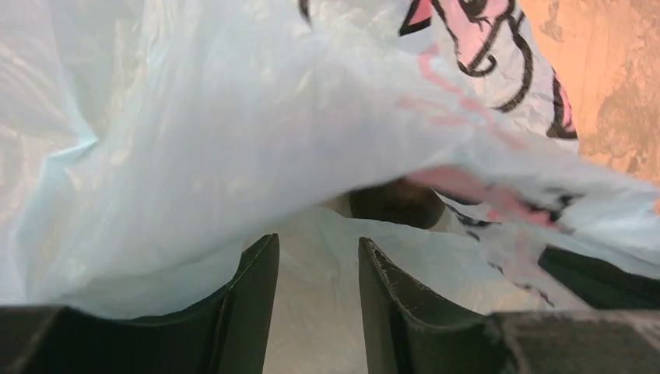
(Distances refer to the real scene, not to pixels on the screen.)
The spot at (109, 234) lies at a distance from the spot at (640, 257) of about 24 cm.
The spot at (428, 196) lies at a distance from the spot at (325, 226) of about 7 cm.
Measured from the camera, the spot at (640, 257) is 10 cm away.
Of the spot at (288, 326) and the spot at (109, 234), the one nearer the lens is the spot at (109, 234).
Between the spot at (384, 356) and the spot at (428, 196), the one more in the foreground is the spot at (384, 356).
Straight-line distance, the spot at (22, 281) to the spot at (384, 356): 20 cm.
